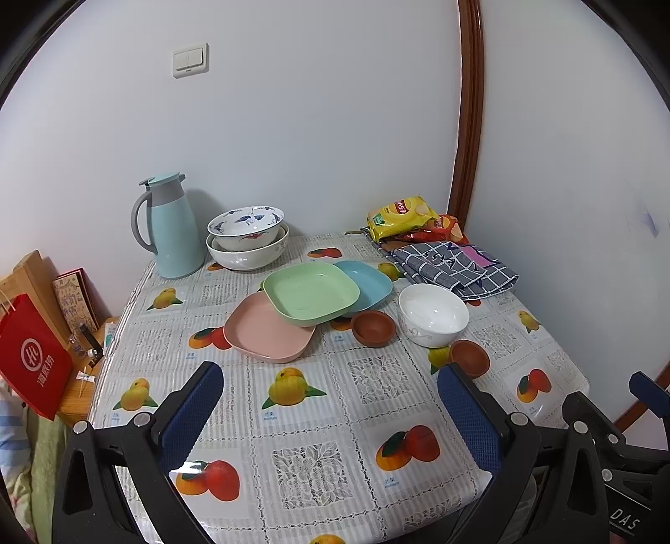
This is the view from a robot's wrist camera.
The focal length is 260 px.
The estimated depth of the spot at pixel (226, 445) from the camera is 25.5 centimeters.
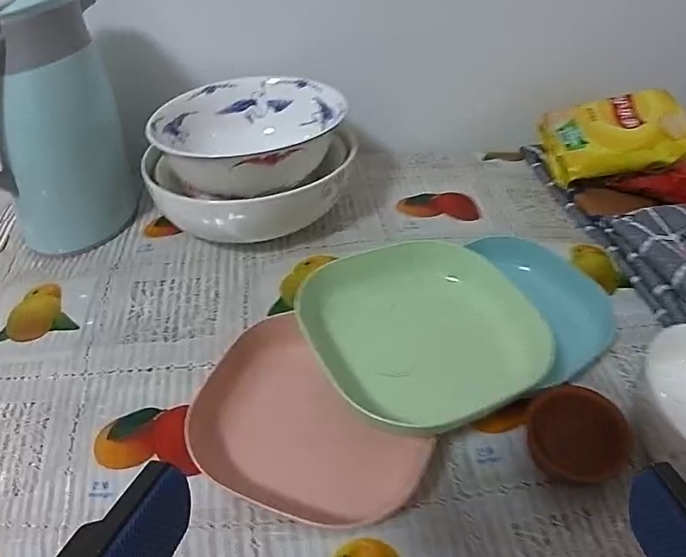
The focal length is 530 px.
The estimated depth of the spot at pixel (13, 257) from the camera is 45.8 centimeters.
